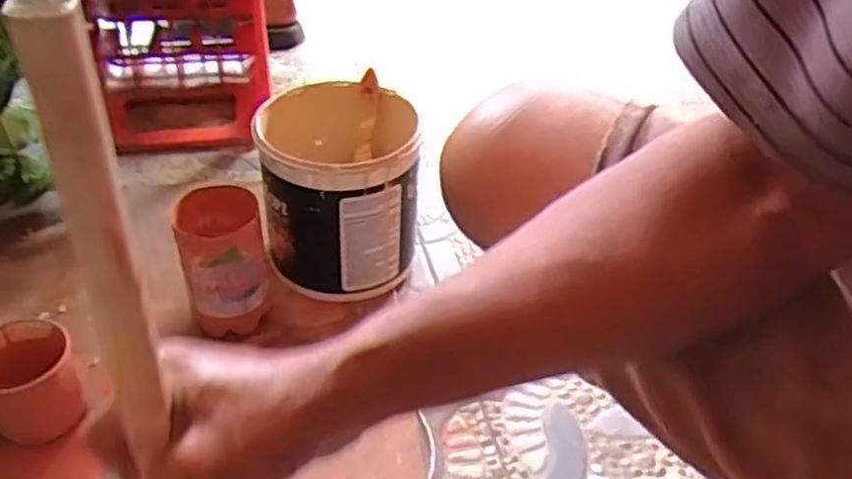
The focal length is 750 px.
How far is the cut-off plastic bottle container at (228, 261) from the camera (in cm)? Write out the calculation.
Edge pixels: (211, 185), (238, 336)
Real size: about 16.0 cm
Size in pixels = sqrt((238 - 211)^2 + (336 - 185)^2) = 153 px
Depth = focal length * real size / size in pixels = 750 * 16.0 / 153 = 78.4 cm
